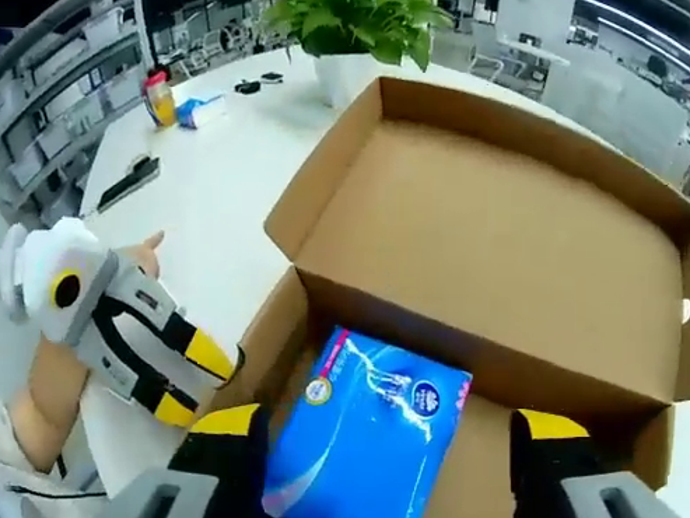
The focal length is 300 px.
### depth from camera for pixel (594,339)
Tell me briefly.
The depth of pixel (594,339) is 12 centimeters.

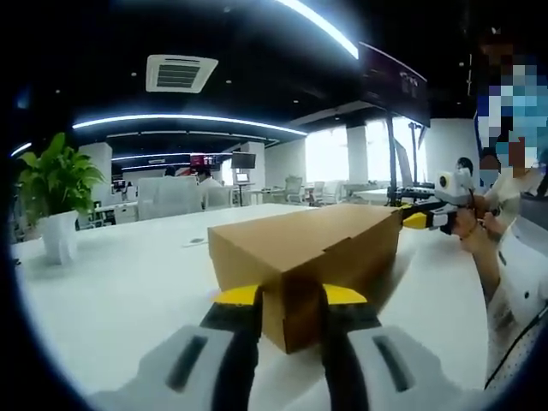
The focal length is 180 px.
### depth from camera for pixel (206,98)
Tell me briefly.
The depth of pixel (206,98) is 278 centimeters.

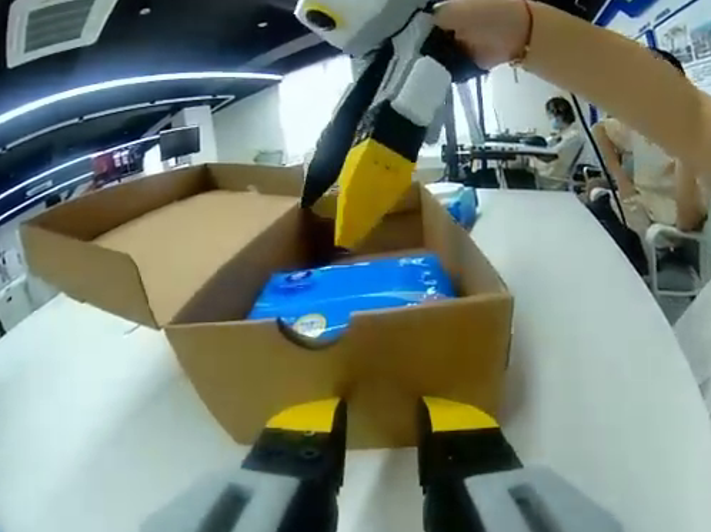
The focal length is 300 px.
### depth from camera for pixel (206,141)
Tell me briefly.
The depth of pixel (206,141) is 516 centimeters.

